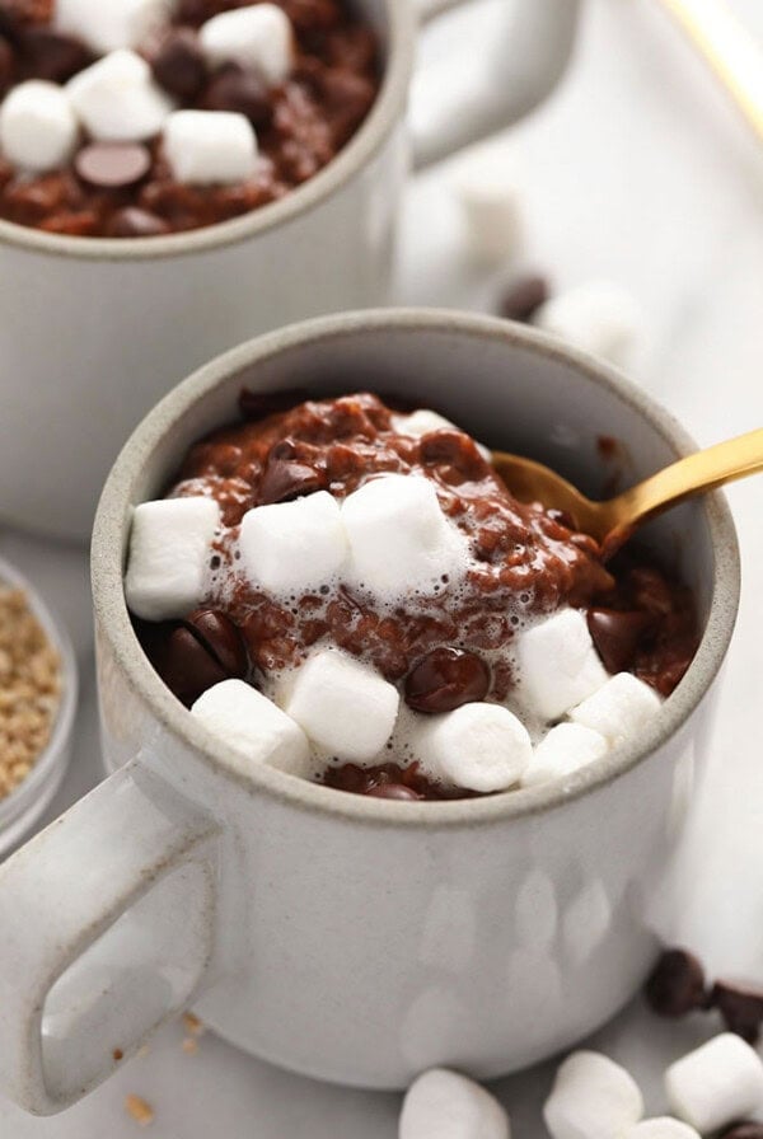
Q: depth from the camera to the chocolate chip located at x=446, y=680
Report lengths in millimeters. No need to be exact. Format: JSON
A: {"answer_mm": 364}
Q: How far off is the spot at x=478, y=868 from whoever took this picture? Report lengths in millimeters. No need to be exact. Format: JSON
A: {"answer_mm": 346}
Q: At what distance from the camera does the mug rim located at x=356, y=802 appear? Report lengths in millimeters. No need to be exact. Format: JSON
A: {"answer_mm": 339}
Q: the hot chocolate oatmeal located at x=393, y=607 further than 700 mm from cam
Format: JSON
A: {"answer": false}
